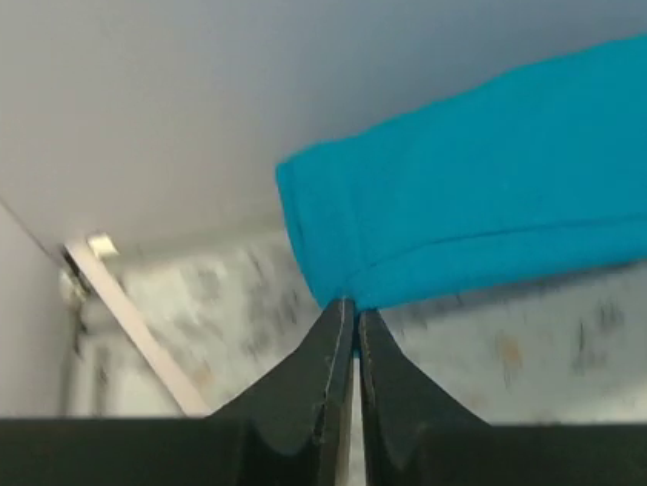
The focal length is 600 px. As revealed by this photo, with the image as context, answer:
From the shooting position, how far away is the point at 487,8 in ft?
1.093

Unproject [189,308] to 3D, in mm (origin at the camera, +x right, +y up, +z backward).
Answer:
(-83, -41, -383)

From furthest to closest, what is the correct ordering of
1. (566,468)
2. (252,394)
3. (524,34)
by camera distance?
(524,34) > (252,394) > (566,468)

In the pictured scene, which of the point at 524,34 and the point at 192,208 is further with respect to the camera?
the point at 192,208

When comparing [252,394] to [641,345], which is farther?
[641,345]

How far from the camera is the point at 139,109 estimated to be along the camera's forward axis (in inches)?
13.76

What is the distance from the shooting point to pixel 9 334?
34.5cm

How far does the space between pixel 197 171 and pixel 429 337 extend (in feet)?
0.597

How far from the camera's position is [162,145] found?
373mm

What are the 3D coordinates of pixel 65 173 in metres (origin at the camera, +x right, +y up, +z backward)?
(-0.157, 0.043, -0.375)

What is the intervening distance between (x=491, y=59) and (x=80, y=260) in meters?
0.300

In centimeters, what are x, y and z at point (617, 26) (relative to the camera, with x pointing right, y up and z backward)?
(17.8, 13.1, -35.4)

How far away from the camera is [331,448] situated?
66 millimetres

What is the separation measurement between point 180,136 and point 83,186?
2.87 inches

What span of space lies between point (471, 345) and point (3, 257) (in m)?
0.275

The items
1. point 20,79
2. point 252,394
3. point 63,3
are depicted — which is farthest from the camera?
point 20,79

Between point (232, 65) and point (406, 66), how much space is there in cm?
10.2

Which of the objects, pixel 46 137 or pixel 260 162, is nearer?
pixel 46 137

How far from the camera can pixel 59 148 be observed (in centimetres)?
36.0

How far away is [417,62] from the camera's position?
35.6 centimetres

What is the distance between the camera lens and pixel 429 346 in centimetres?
34.5

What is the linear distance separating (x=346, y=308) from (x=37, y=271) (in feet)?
1.039

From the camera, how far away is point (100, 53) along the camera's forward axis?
31.6 centimetres
